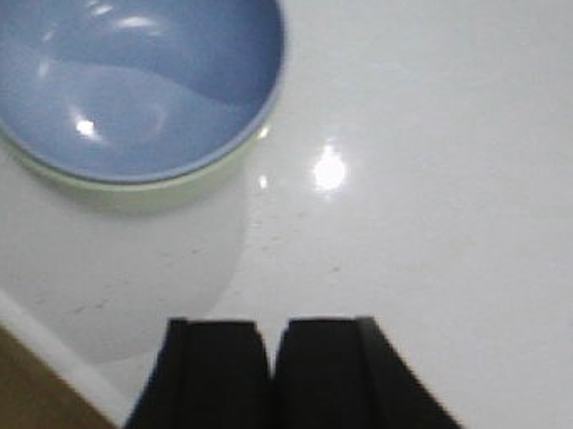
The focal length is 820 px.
Of the spot at x=146, y=411 and the spot at x=65, y=279, the more distant from the viewpoint is the spot at x=65, y=279.
Comparing how far the spot at x=236, y=284 and the spot at x=568, y=2 are from the camera, the nearer is the spot at x=236, y=284.
The depth of the spot at x=164, y=2 is 39.4 cm.
